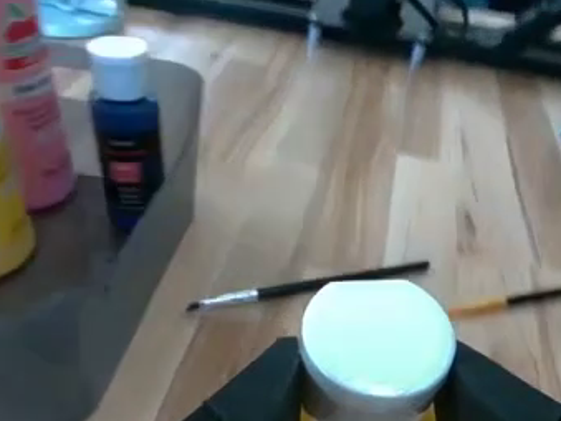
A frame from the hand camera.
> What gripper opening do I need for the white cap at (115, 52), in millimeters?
approx. 24 millimeters
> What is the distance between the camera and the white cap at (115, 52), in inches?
approx. 9.7 inches
